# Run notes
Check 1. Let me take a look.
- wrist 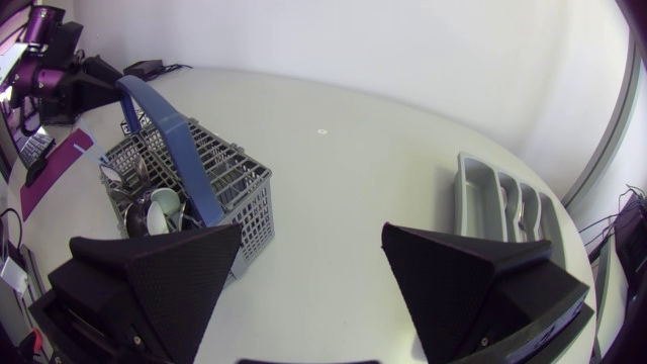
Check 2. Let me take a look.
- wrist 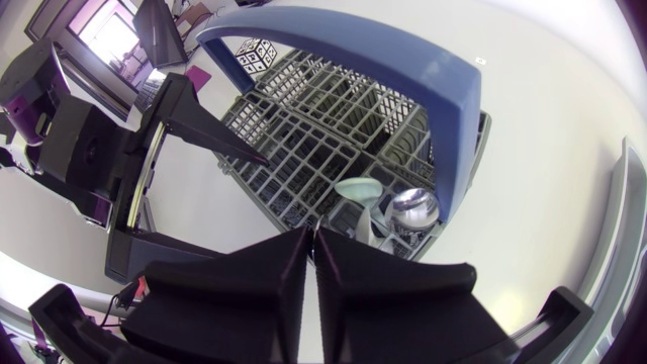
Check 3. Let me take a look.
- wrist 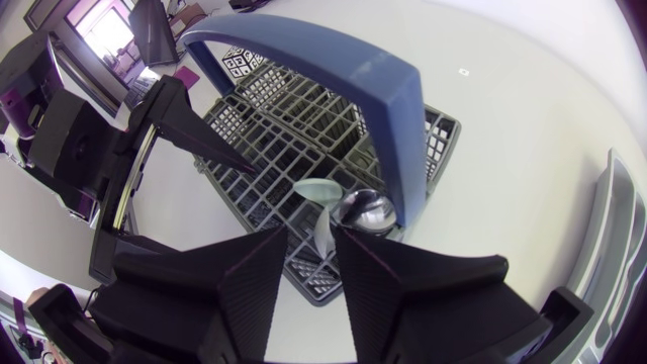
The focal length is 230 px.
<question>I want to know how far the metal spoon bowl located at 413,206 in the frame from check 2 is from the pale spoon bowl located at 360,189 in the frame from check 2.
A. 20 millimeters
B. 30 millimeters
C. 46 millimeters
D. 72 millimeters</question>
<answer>B</answer>
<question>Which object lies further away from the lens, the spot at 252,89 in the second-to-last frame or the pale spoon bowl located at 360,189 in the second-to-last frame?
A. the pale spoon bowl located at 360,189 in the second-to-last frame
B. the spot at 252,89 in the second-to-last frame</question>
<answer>B</answer>
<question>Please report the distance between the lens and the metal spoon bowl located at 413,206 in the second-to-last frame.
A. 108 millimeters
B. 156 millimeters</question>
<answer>A</answer>
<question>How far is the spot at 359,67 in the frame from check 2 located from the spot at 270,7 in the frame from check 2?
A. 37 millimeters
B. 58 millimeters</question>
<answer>B</answer>
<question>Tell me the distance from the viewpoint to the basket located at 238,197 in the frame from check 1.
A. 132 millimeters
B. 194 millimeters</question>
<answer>B</answer>
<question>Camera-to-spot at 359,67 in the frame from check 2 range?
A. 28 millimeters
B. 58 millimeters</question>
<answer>B</answer>
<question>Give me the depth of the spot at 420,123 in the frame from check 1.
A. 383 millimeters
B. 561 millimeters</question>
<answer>B</answer>
